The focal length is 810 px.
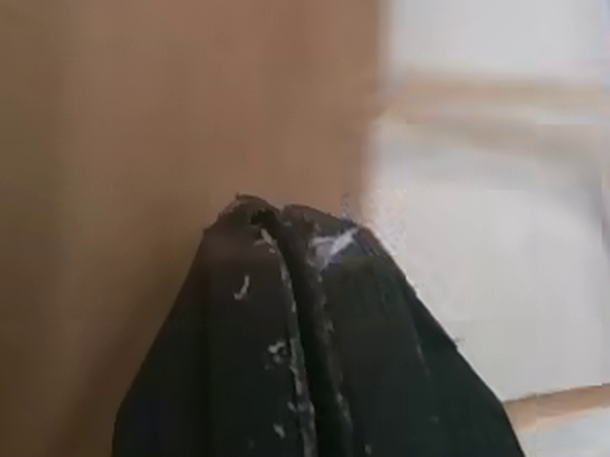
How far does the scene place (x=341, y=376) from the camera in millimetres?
65

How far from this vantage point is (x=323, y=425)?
0.210ft

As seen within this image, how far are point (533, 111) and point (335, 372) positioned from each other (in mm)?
166

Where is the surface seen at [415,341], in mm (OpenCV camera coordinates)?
(9, 9, 70)

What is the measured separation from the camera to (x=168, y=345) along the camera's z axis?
0.071 meters

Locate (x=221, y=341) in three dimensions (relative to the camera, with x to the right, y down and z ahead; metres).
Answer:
(-0.007, 0.009, 0.068)

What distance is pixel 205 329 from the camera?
0.231ft

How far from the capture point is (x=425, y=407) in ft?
0.214

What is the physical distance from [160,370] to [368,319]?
0.018 metres

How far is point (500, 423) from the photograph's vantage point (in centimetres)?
6.7

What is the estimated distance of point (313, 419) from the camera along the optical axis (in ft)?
0.210

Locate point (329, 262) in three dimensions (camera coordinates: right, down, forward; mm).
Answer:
(2, 3, 76)

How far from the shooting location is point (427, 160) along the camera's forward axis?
0.646 ft

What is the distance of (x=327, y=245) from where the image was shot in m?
0.079
